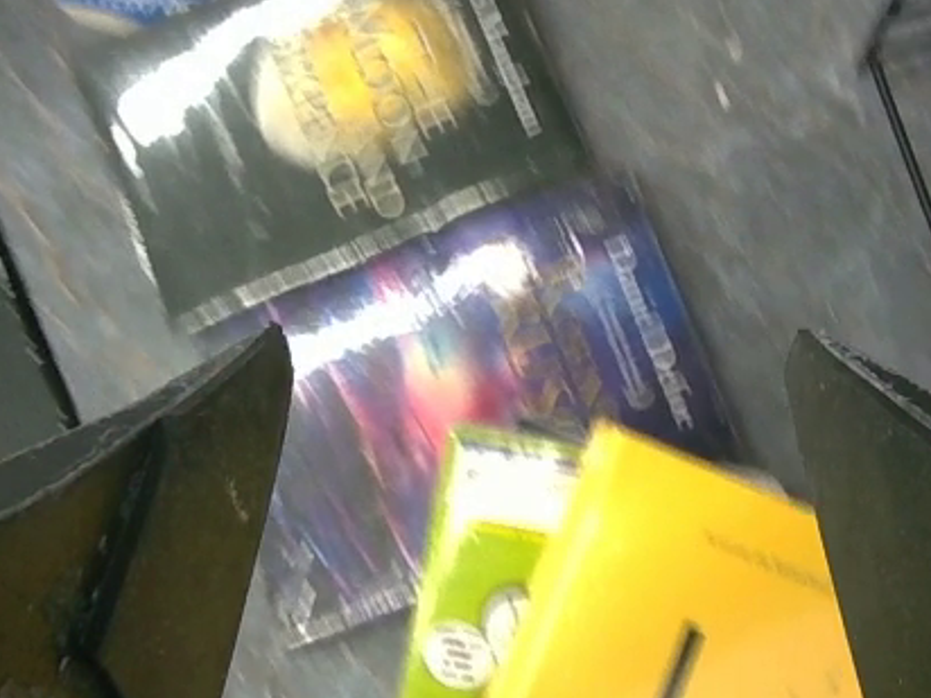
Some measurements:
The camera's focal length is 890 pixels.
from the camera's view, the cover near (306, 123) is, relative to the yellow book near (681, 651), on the left.
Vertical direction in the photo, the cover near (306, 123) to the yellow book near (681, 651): down.
